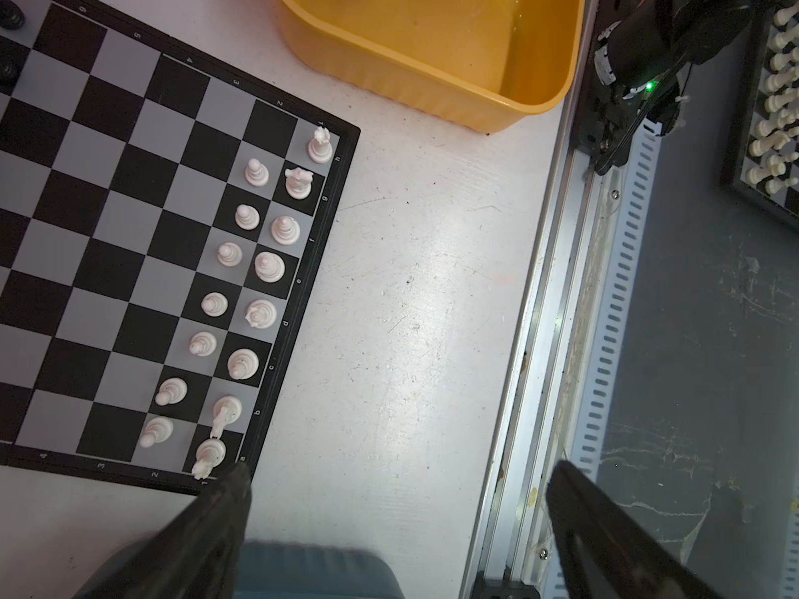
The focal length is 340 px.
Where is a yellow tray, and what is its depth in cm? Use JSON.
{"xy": [476, 61], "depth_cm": 31.5}
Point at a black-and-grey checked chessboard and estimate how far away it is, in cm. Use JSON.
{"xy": [76, 235], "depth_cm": 21.6}
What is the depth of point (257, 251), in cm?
24.7
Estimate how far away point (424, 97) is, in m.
0.27
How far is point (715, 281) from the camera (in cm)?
40.5
